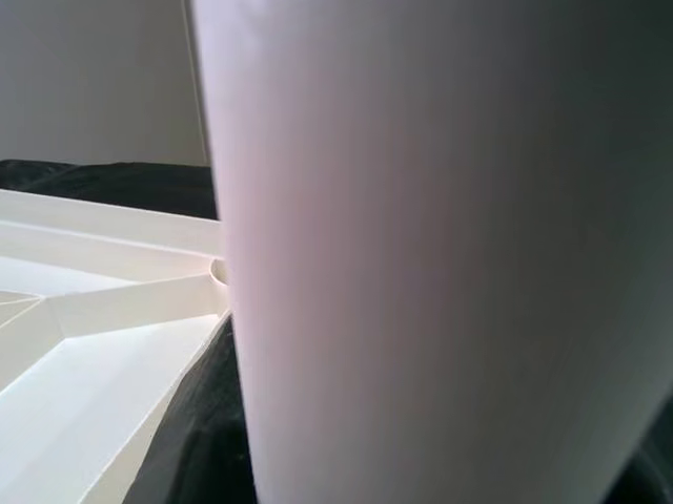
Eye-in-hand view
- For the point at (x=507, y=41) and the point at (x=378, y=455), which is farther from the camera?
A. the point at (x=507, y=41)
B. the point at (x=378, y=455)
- B
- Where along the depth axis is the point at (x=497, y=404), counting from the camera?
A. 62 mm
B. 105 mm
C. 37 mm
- A
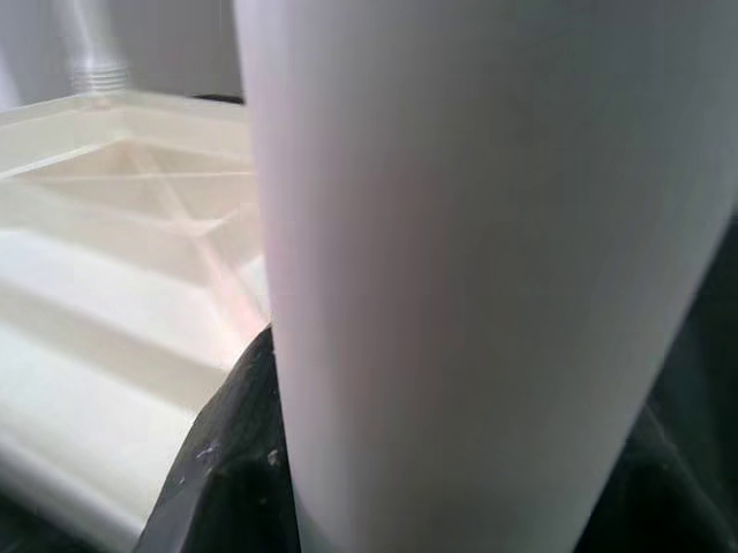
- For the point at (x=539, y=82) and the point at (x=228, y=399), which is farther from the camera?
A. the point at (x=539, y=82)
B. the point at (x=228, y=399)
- B
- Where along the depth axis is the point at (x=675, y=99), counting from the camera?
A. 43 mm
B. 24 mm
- A
